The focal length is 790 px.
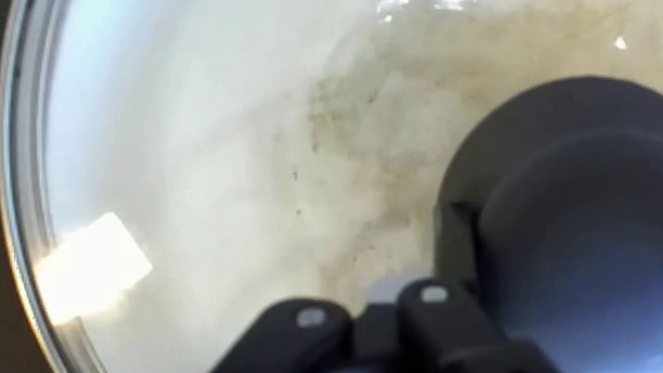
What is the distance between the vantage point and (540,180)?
15.2 cm

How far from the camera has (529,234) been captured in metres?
0.151

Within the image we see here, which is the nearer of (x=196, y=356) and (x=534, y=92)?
(x=534, y=92)

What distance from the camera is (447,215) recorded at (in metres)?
0.155

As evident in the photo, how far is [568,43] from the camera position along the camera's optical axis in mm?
234

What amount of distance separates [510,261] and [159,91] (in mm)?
119

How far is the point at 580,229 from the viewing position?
0.489 ft

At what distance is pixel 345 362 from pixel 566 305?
0.178 feet

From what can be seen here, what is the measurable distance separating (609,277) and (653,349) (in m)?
0.017

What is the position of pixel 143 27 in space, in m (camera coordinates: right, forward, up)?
(-0.048, 0.218, 0.042)

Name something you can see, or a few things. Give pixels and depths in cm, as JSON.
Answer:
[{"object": "knob", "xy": [605, 167], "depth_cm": 14.9}]

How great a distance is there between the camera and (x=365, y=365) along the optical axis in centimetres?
11.6

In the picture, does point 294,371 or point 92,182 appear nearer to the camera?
point 294,371

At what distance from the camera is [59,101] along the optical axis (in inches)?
8.41

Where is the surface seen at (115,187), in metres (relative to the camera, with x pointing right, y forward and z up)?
(-0.058, 0.229, 0.000)

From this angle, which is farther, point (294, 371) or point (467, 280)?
point (467, 280)

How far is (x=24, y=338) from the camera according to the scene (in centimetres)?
30.1
